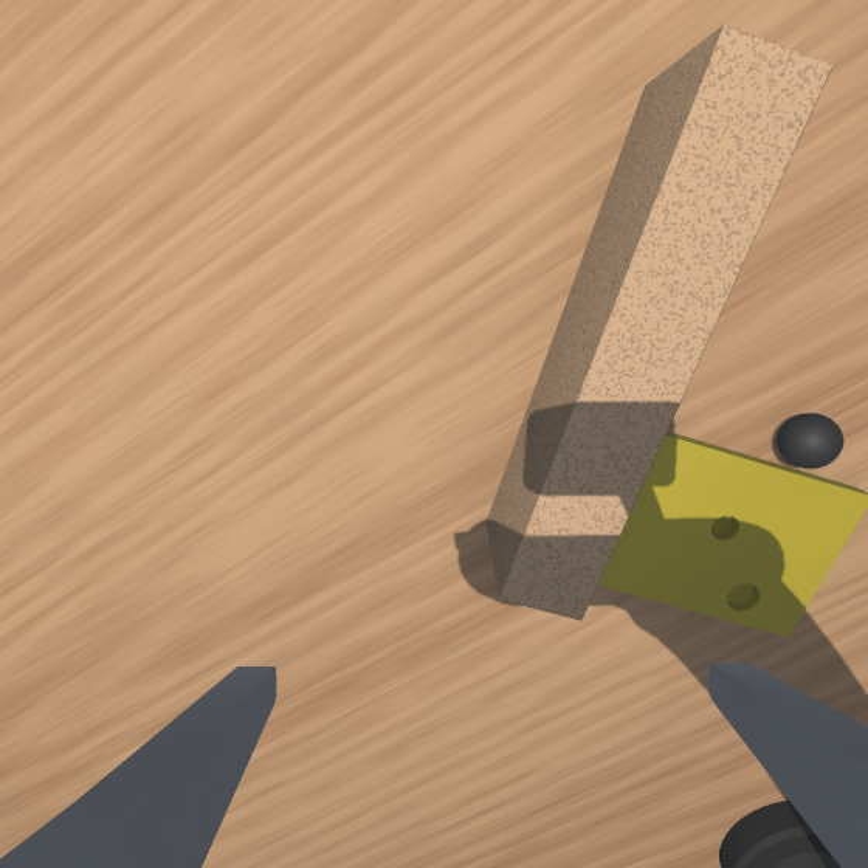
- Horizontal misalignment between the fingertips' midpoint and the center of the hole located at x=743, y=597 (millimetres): 185
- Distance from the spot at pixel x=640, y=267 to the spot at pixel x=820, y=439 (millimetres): 140
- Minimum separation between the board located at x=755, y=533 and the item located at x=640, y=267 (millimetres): 22
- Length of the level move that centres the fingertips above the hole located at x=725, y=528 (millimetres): 151
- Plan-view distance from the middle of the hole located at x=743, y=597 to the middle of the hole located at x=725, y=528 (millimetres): 45
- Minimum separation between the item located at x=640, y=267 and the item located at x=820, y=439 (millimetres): 82
